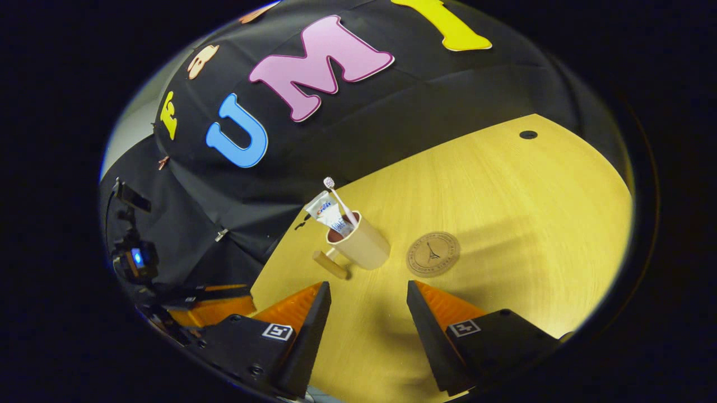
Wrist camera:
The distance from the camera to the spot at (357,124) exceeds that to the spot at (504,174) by twenty-four centimetres.
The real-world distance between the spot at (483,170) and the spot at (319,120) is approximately forty-eight centimetres.
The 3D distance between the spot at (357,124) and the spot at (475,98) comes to thirty-eight centimetres.
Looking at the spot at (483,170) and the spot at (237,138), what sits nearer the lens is the spot at (483,170).
